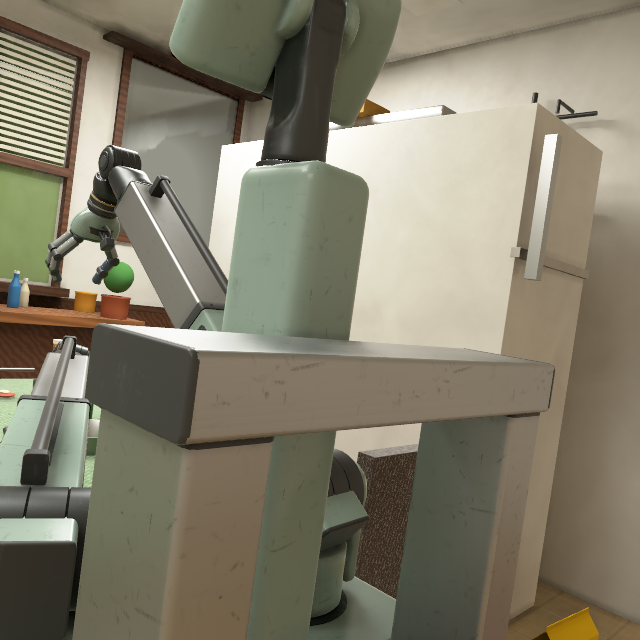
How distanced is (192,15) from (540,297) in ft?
7.456

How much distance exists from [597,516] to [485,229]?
1627mm

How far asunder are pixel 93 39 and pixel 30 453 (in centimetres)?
439.6

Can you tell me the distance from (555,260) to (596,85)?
123.7 centimetres

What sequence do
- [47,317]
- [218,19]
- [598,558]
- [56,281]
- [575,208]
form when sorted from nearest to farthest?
[218,19], [56,281], [575,208], [598,558], [47,317]

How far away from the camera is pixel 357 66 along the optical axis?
61.0 centimetres

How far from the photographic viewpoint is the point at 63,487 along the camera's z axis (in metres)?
0.539

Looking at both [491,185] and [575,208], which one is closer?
[491,185]

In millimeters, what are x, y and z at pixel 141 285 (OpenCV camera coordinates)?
(-1387, -268, 4674)

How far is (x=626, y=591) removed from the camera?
2.886m

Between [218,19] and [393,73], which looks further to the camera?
[393,73]

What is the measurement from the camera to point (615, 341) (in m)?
3.000

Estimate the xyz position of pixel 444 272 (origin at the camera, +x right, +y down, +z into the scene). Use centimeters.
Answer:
(52.8, -20.1, 255.1)

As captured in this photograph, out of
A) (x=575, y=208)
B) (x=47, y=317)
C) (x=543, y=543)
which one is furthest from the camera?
(x=47, y=317)

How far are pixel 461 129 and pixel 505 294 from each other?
74.2 cm

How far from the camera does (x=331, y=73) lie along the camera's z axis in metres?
0.549

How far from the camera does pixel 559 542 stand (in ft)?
10.239

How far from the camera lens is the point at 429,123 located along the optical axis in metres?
2.659

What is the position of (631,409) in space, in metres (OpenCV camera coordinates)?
(1.515, 0.435, 2.927)

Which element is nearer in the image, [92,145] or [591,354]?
[591,354]

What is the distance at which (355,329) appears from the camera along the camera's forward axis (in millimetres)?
2874

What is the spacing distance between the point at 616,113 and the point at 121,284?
295.9 cm

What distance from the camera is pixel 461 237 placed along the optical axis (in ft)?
8.219
